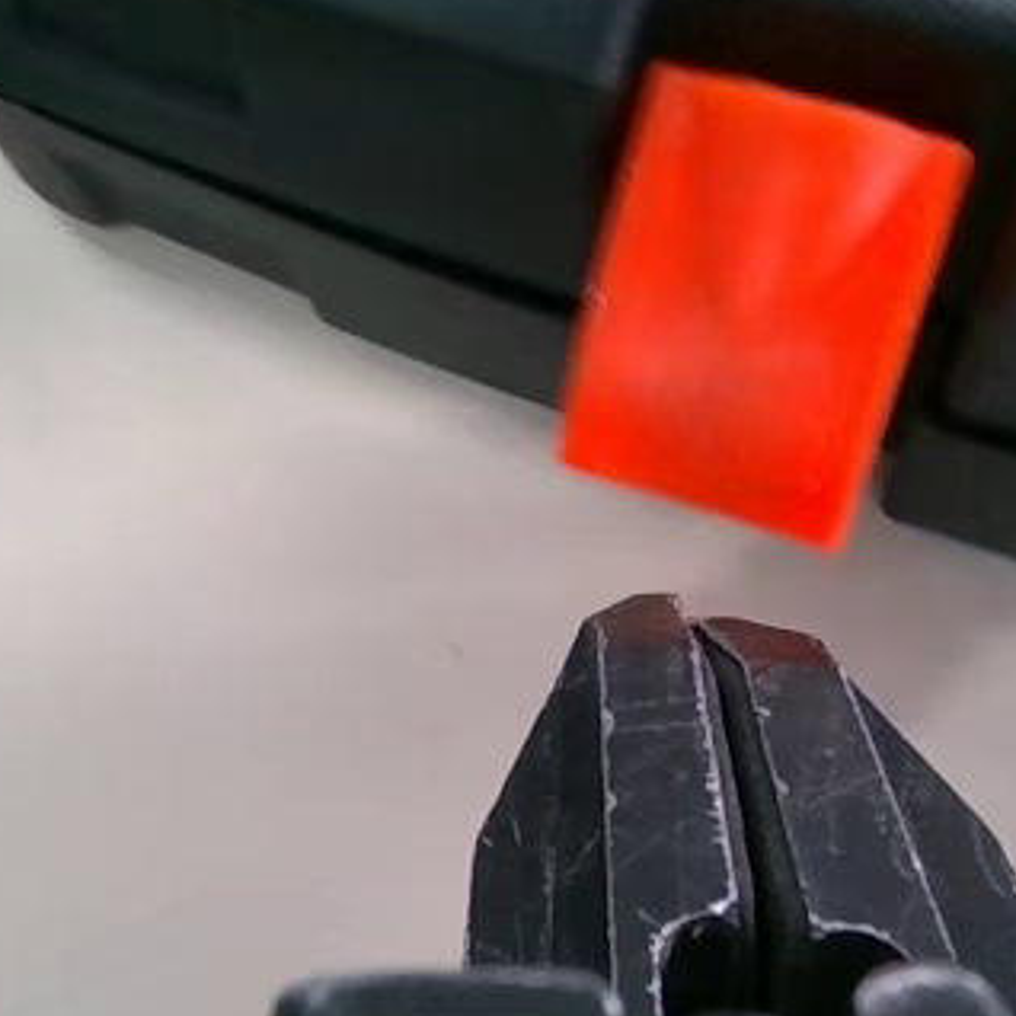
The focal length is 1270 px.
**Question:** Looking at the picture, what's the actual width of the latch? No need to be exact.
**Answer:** Something like 3cm.

